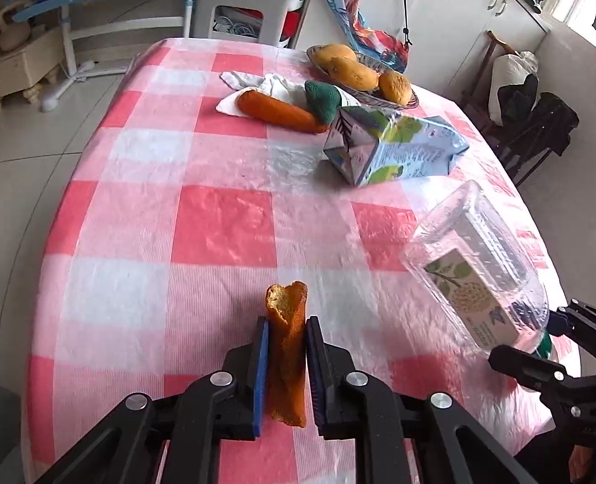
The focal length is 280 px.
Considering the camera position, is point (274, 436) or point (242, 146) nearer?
point (274, 436)

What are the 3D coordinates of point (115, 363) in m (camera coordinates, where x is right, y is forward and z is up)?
(-0.079, 0.094, -0.052)

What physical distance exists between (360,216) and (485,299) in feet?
0.31

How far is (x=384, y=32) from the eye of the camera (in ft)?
2.80

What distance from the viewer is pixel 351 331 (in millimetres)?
137

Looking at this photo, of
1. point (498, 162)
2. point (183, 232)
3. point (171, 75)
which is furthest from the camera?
point (498, 162)

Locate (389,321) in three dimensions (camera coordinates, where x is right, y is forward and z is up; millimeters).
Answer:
(52, 147, -44)

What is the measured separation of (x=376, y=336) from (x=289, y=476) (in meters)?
0.09

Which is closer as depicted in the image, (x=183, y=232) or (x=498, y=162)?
(x=183, y=232)

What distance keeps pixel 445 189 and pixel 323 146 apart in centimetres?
12.7

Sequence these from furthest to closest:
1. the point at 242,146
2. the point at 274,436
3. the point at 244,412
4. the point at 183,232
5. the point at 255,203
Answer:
the point at 242,146
the point at 255,203
the point at 183,232
the point at 274,436
the point at 244,412

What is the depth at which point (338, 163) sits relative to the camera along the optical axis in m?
0.19

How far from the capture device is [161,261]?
0.13 m

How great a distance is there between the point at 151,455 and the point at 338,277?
0.12 metres

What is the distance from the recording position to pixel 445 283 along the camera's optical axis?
5.28 inches

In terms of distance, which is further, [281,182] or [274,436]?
[281,182]

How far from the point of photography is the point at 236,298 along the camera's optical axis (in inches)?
5.09

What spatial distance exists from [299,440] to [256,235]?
4.23 inches

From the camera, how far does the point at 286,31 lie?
2.767 feet

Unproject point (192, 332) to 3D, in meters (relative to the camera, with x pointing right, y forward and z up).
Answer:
(-0.047, 0.114, -0.040)

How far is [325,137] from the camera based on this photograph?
22.1 cm

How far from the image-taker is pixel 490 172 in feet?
0.99
